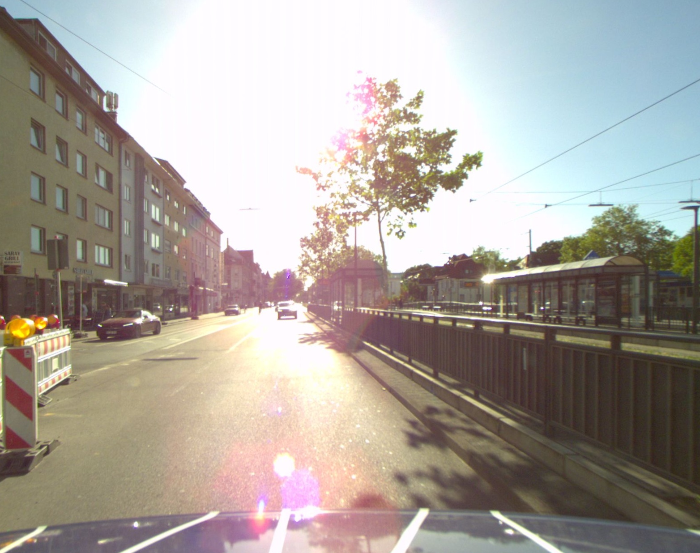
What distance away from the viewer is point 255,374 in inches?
357

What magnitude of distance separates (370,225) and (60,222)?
19.4 meters

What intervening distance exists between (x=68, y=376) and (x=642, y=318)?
69.2 ft

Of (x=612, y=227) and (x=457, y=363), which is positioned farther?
(x=612, y=227)

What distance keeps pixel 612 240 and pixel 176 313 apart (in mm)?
75823

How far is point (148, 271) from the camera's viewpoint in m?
34.8

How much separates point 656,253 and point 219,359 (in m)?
82.6

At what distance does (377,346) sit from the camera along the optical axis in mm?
10850

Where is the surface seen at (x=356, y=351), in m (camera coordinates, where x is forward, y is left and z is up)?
(12.33, -0.12, -2.29)

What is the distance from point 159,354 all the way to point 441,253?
53557 millimetres

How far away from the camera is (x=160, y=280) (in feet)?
110

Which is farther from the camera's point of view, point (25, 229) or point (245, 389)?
point (25, 229)

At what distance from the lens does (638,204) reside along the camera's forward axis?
3067 inches

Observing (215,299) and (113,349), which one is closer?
(113,349)

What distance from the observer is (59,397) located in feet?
22.0

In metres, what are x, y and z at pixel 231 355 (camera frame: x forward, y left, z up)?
(12.61, 3.89, -2.54)

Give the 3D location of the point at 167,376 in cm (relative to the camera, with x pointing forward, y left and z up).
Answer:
(885, 431, -233)

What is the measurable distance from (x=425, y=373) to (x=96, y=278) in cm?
2543

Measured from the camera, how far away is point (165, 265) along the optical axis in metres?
38.9

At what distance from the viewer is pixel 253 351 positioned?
13178mm

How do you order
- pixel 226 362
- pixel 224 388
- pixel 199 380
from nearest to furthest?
pixel 224 388 → pixel 199 380 → pixel 226 362

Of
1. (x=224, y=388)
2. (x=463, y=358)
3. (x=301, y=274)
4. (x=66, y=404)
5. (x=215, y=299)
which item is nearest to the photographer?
(x=463, y=358)

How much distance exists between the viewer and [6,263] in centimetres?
1601
